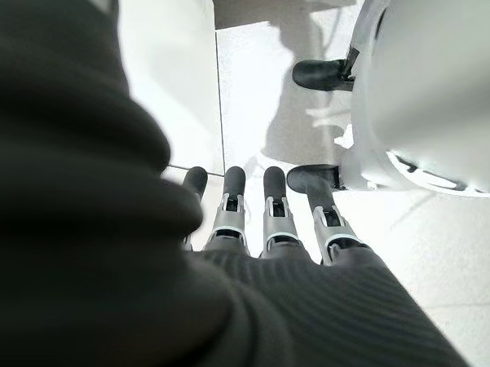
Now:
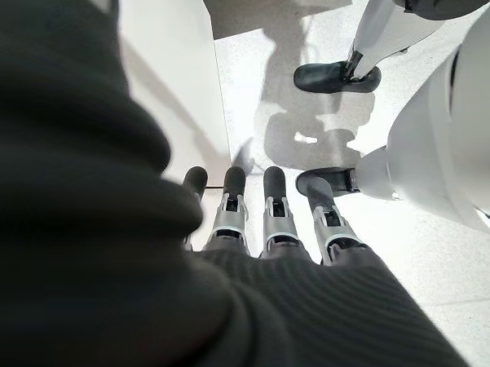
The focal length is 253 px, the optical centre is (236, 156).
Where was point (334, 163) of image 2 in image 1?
[326, 161]
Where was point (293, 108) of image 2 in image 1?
[291, 103]
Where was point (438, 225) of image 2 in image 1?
[425, 229]
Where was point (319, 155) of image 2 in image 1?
[312, 151]
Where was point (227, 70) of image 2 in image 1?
[228, 61]
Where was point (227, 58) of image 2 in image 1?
[228, 48]
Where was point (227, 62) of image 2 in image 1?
[228, 52]
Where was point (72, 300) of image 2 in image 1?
on the gripper
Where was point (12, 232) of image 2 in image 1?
on the gripper
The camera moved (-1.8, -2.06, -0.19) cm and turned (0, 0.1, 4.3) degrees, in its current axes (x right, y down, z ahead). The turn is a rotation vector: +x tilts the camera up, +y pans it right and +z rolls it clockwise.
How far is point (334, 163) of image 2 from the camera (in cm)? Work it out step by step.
Match in image 1: (326, 161)
Lens distortion: small
Without the rotation = (326, 161) rotated by (0, -0.1, -4.3) degrees = (326, 154)
Shift in y = 154 - 163 = -9 px, too small to triangulate
Depth: about 57.6 cm
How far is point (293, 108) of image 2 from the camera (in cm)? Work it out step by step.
Match in image 1: (291, 103)
Lens distortion: small
Without the rotation = (291, 103) rotated by (0, -0.1, -4.3) degrees = (286, 99)
Shift in y = 99 - 108 = -9 px, too small to triangulate
Depth: about 61.5 cm
